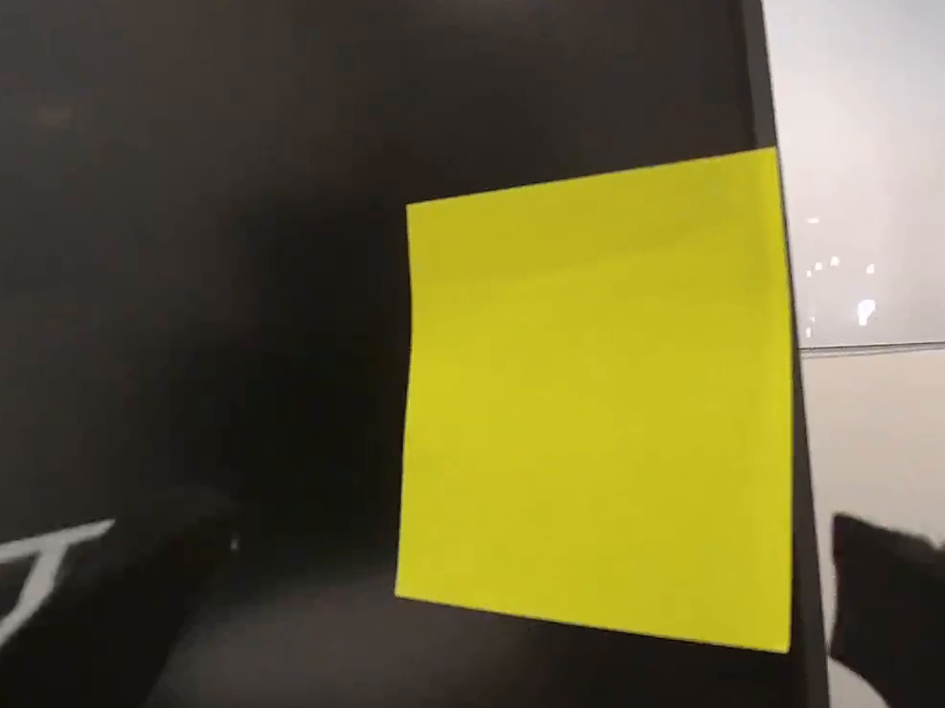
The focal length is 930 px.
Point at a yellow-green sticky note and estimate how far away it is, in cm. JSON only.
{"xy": [600, 402], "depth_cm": 15.7}
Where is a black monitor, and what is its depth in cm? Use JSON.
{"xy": [172, 269], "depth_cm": 22.5}
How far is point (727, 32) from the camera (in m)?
0.146
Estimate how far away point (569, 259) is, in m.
0.162
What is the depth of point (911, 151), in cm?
243.0
